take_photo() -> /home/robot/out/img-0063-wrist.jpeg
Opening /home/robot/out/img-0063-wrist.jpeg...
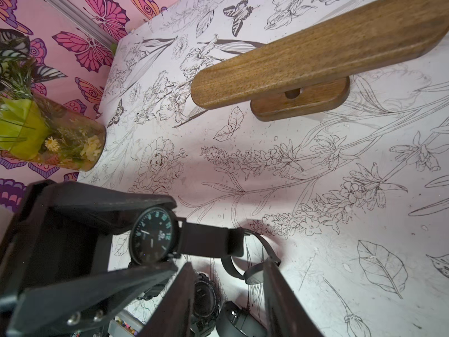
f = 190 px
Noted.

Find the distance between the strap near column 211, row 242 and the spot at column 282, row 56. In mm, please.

185 mm

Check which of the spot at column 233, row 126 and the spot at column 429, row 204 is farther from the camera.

the spot at column 233, row 126

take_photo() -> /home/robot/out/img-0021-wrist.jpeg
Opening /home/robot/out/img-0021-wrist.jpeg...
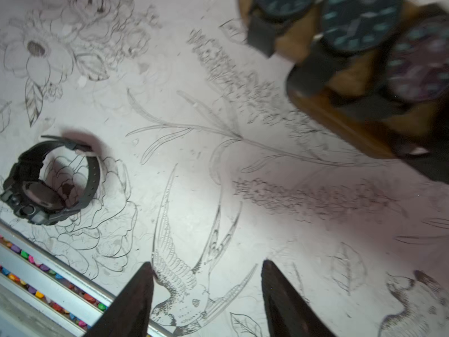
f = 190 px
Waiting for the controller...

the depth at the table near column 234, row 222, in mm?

204 mm

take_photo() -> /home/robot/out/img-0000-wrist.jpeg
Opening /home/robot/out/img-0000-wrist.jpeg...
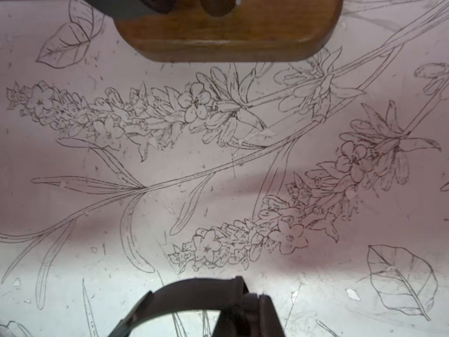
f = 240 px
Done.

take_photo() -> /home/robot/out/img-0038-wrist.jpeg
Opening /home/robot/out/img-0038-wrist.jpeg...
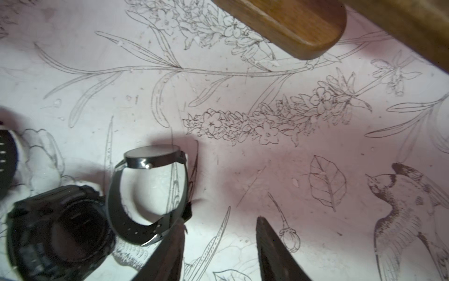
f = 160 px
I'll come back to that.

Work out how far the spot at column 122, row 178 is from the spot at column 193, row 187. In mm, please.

64 mm

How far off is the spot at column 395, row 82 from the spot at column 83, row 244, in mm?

283 mm

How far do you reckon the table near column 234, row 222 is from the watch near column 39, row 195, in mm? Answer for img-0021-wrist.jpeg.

196 mm

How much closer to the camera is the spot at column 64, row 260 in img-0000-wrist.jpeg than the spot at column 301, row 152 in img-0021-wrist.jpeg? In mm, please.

28 mm

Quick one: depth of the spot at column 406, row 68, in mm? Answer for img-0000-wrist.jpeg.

128 mm

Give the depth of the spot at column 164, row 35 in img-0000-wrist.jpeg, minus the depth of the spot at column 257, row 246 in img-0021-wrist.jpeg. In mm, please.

-67 mm

